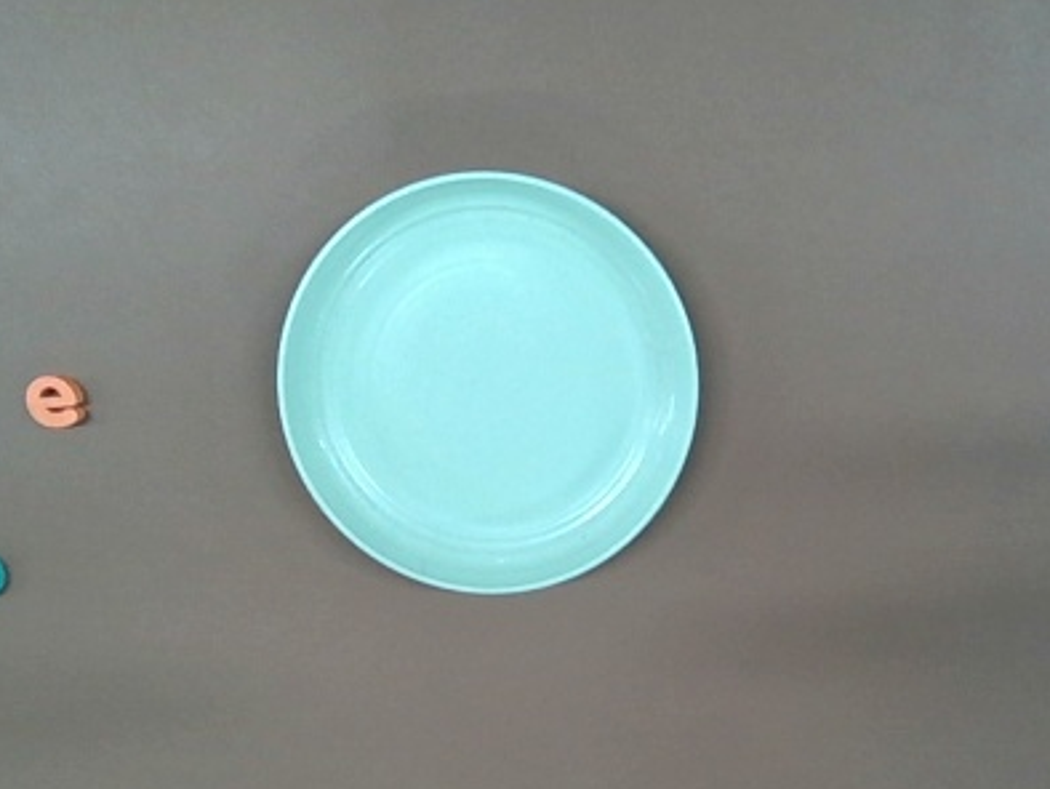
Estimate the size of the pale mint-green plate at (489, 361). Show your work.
True size ≈ 19.8 cm
Edge pixels: (487, 174), (487, 593)
Size in pixels = 593 - 174 = 419 px
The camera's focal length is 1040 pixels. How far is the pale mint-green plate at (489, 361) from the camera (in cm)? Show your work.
Depth = focal length × true size / size in pixels = 1040 × 19.8 / 419 = 49.1 cm
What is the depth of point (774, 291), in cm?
50.0
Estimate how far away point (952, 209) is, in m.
0.490
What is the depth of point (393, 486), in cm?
51.8
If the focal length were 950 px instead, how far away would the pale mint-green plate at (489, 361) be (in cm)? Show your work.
Depth = focal length × true size / size in pixels = 950 × 19.8 / 419 = 44.9 cm
